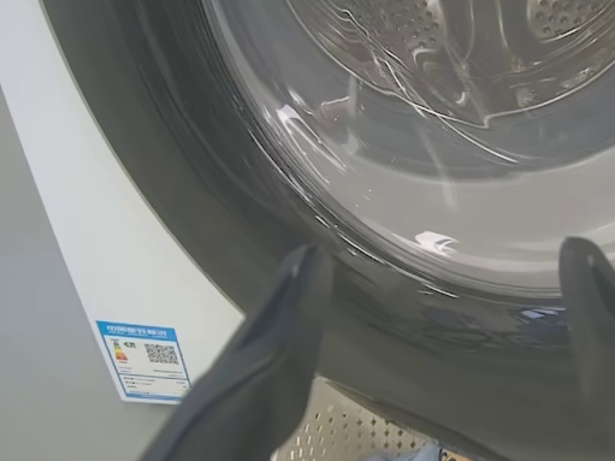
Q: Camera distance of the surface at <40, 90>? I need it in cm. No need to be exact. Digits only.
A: 41
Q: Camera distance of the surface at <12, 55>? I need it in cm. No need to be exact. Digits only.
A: 40
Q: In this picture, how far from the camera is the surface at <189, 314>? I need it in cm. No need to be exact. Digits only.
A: 52
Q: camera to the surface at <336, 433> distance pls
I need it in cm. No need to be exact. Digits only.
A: 53
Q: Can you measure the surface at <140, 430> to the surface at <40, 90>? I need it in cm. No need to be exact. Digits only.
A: 33
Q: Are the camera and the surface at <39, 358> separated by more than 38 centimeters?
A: yes
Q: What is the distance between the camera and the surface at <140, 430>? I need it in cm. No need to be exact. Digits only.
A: 61
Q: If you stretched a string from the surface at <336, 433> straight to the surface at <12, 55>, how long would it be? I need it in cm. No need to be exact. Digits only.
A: 36
